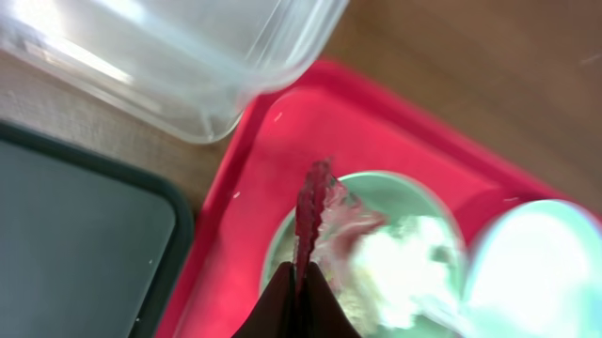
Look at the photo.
Prompt: Straight-line distance, pixel (381, 35) to pixel (242, 308)?
Options: 84.0 centimeters | 21.3 centimeters | 10.7 centimeters | 42.3 centimeters
Response: 21.3 centimeters

Prompt: How do pixel (242, 308) and pixel (381, 35) compare, which is closer to the camera?
Options: pixel (242, 308) | pixel (381, 35)
Response: pixel (242, 308)

Prompt: Find the distance between pixel (322, 28) and the camera.
Options: 44.4 centimeters | 10.2 centimeters | 4.9 centimeters | 21.2 centimeters
Response: 21.2 centimeters

Prompt: How far is pixel (181, 56) from where the picture was taken?
Options: 11.9 centimeters | 17.4 centimeters
Response: 17.4 centimeters

